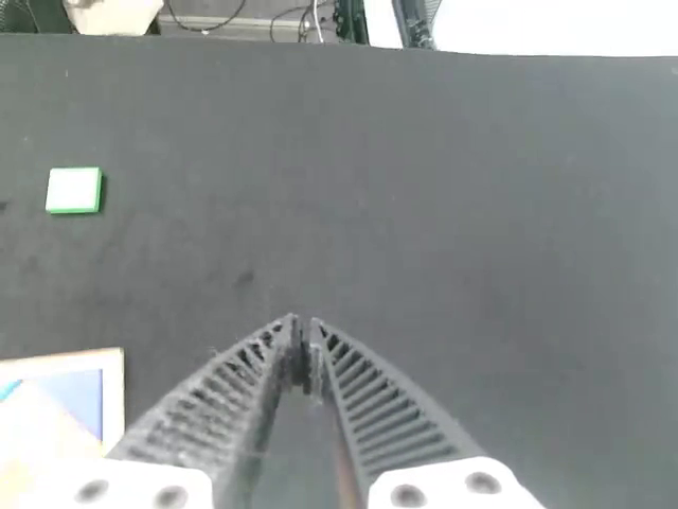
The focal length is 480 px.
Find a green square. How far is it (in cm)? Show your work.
Pixel: (75, 190)
Opposite edges: (47, 190), (102, 190)
Apparent span = 102 - 47 = 55 px
Actual span: about 4.0 cm
Depth = focal length * actual span / apparent span = 480 * 4.0 / 55 = 34.9 cm
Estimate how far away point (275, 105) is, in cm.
40.5
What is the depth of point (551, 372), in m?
0.359
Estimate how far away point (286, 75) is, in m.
0.415
